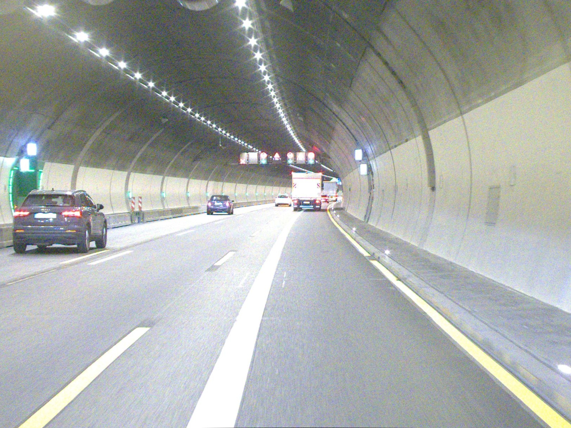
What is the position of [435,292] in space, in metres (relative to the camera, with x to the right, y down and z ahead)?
(2.23, 1.15, 18.09)

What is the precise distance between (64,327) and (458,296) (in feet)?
18.7

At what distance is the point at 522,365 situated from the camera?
10.8 m

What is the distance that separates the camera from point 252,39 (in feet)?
166

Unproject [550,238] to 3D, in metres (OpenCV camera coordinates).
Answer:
(3.71, 0.34, 17.07)

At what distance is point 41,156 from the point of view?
57.3 meters

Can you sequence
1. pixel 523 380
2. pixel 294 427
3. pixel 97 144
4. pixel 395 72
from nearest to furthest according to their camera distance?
pixel 294 427
pixel 523 380
pixel 395 72
pixel 97 144

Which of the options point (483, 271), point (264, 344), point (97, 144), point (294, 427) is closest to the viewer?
point (294, 427)

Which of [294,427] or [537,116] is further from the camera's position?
[537,116]

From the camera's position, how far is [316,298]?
1798 cm

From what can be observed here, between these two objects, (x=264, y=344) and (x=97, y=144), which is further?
(x=97, y=144)

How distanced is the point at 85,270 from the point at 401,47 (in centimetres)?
931

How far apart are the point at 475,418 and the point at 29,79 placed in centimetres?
4140

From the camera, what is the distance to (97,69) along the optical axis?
54333mm

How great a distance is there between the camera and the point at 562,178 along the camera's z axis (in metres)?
16.6

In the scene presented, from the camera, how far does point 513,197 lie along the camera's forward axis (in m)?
20.6

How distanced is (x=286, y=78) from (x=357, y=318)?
163ft

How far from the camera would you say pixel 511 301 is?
16126mm

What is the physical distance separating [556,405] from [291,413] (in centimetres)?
200

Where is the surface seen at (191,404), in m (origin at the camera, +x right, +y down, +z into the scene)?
(-0.70, 1.43, 9.22)

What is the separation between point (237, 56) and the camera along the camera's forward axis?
6005 cm

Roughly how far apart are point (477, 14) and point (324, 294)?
4967 mm
